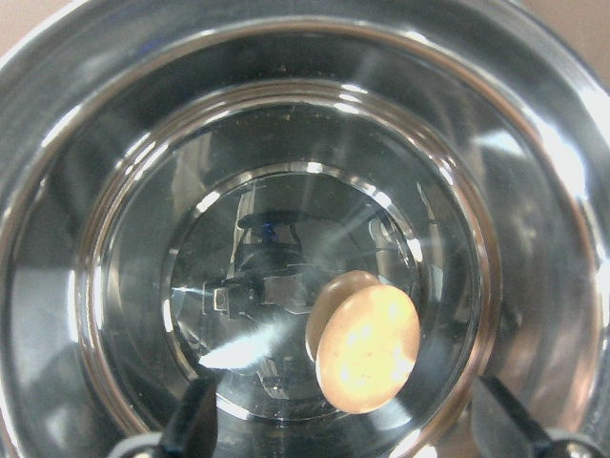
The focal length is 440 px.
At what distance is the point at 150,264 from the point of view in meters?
0.212

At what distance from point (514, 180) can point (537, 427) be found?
0.309 feet

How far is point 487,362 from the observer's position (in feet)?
0.684

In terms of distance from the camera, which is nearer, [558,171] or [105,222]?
[558,171]

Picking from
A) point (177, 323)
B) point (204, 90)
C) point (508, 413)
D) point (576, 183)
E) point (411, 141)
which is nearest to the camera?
point (508, 413)

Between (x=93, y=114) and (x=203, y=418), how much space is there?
10.3 cm

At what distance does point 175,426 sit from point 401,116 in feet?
0.477

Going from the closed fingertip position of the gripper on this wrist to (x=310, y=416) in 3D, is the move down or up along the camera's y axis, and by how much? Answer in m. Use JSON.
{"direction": "down", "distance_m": 0.039}

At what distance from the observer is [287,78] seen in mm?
179

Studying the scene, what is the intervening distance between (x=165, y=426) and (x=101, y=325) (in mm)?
56

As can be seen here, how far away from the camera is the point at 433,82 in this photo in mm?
158

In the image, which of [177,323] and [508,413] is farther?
[177,323]

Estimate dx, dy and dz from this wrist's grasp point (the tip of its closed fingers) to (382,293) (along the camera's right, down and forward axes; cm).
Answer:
(2.0, -3.0, 2.9)

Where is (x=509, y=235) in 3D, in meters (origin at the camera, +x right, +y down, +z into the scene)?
(0.086, 0.003, 0.190)

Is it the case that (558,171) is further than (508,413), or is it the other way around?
(558,171)

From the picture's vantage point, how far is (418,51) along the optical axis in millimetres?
141

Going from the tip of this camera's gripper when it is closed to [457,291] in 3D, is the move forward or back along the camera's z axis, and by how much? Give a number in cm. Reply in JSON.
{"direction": "forward", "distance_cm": 5.9}

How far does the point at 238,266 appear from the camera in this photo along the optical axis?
221 millimetres

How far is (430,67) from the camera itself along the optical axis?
148 mm

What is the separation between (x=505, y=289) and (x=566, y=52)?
108 millimetres

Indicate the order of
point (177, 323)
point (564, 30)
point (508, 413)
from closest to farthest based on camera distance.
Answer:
point (508, 413), point (177, 323), point (564, 30)

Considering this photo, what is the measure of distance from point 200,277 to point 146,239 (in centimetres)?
3.2

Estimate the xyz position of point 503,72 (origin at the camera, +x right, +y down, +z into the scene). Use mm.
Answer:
(60, -48, 135)

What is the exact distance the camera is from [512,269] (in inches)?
7.64

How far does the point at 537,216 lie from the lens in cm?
17.1

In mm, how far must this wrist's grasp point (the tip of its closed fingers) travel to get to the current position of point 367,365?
26

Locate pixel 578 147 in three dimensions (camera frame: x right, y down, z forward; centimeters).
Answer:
(8.5, -2.5, 13.9)
